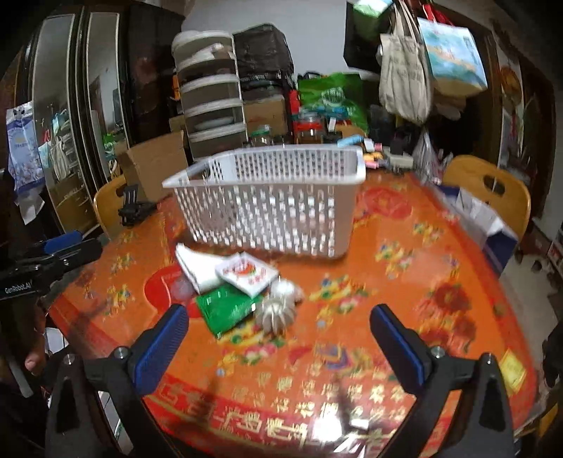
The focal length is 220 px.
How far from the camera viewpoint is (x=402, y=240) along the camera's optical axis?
12.56 inches

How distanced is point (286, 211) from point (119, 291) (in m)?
0.312

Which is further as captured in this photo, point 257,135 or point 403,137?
point 403,137

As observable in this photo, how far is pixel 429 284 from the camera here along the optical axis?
23.4cm

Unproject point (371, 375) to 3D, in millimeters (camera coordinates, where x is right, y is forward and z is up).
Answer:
(87, 160, -125)

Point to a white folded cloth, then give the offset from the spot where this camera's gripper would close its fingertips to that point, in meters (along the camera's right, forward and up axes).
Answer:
[197,266], offset (-0.104, 0.130, 0.006)

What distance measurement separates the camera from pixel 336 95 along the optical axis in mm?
943

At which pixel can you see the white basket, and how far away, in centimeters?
[274, 197], 25.2 centimeters

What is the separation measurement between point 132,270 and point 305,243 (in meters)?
0.321

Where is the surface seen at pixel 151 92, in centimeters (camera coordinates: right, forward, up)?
(-78.7, 91.8, 92.7)

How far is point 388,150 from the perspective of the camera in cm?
71.6

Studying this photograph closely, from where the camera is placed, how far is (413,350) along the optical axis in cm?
6.5

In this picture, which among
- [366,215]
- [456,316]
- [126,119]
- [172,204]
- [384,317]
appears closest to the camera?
[384,317]

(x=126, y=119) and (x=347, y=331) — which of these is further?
(x=126, y=119)

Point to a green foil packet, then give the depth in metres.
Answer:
[225, 308], 0.230 metres

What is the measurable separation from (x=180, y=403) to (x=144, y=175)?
0.616 m

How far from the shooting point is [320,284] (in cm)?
26.8

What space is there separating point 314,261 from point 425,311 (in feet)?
0.560

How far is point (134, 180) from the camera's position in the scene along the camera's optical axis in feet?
1.782

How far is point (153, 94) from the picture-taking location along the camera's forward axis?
944 mm
